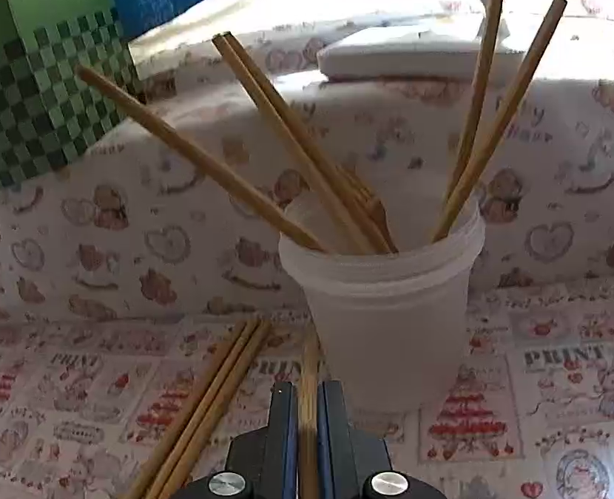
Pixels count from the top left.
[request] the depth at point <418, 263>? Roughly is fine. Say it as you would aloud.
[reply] Seven inches
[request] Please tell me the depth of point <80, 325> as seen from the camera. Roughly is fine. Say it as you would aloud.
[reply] Fourteen inches
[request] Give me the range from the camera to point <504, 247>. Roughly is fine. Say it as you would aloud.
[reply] Eleven inches
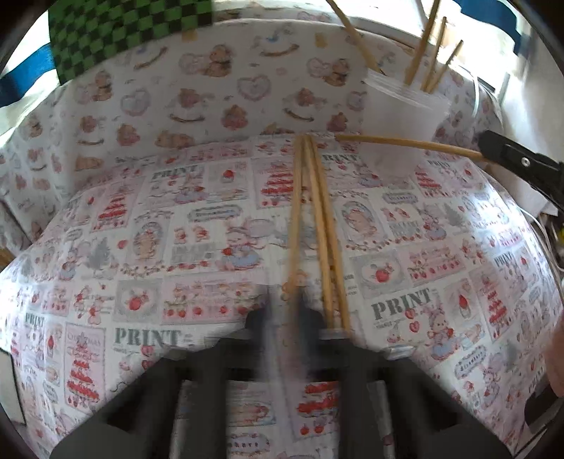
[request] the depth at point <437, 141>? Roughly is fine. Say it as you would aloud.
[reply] Eleven inches
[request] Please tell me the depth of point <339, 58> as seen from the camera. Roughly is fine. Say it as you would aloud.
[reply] Seven inches
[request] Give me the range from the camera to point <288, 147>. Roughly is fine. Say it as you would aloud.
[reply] Nine inches
